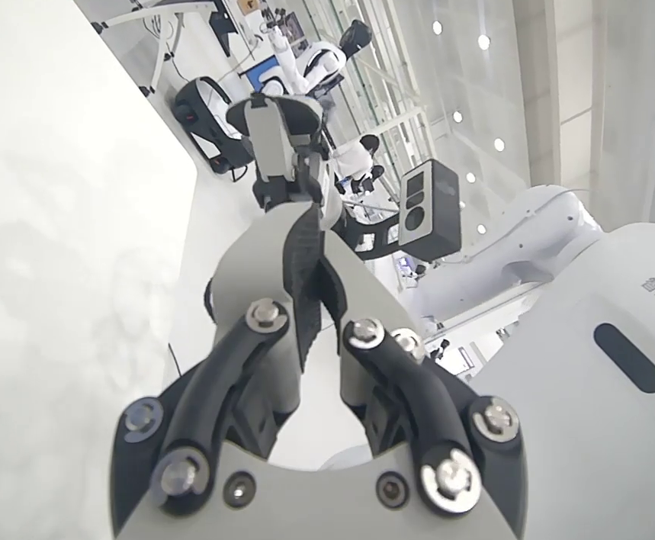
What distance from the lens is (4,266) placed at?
24.2 centimetres

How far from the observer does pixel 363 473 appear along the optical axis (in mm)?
68

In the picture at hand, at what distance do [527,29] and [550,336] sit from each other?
470.8cm

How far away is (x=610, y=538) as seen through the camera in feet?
1.055

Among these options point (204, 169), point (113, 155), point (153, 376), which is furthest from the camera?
point (204, 169)

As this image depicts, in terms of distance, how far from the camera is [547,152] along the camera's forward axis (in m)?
4.550

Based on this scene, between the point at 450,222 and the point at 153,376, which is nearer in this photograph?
the point at 450,222

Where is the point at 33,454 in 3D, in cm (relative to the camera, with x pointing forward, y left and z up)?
(21.7, 17.8, -11.2)

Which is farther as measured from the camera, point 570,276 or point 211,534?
point 570,276

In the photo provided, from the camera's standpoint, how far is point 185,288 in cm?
173.0

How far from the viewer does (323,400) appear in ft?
9.119

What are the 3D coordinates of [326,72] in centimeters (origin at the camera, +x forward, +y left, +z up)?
(235.4, 0.3, 134.9)

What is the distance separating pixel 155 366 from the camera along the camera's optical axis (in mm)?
354

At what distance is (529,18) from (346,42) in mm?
2597

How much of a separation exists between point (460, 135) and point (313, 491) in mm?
6266

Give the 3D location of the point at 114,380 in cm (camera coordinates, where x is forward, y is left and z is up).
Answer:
(30.0, 17.6, -9.1)

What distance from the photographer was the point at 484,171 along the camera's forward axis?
5.612m

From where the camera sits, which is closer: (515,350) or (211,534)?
(211,534)

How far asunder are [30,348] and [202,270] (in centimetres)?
178.2

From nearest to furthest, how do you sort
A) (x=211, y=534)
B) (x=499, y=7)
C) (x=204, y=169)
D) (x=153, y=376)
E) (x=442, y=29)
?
(x=211, y=534)
(x=153, y=376)
(x=204, y=169)
(x=499, y=7)
(x=442, y=29)

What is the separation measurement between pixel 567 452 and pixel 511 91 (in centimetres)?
518.9

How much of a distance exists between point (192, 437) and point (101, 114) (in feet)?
1.680

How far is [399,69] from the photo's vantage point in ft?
17.818
